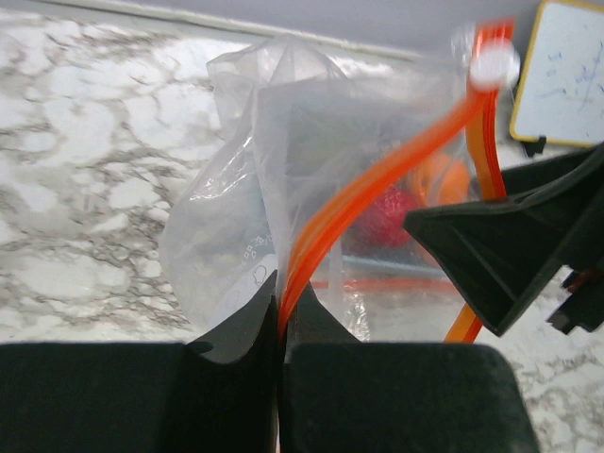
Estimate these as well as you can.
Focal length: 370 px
Question: Would the spot at pixel (383, 47) be farther from the viewpoint than the spot at pixel (389, 226)?
Answer: yes

Question: For the log: distance between the spot at pixel (102, 116) and the spot at pixel (363, 334)? [m] Leave out the unit.
Answer: 0.442

Question: Along the viewing direction, how far away is the spot at pixel (548, 80)? [m] Leave out the unit.
Answer: 0.603

Question: What's the z-distance of the spot at pixel (279, 25) from the camera? [m] Leave out the unit.
Answer: 0.584

Question: Determine whether the spot at pixel (536, 142) is located at a distance greater than 1.4 m from the camera.
Answer: no

Question: From where this photo was taken, how far away is the spot at pixel (102, 116)? [m] Leave out the unit.
Answer: 0.475

Question: I'd like the distance from the camera to the spot at pixel (363, 334). [m] Leave out the unit.
Answer: 0.483

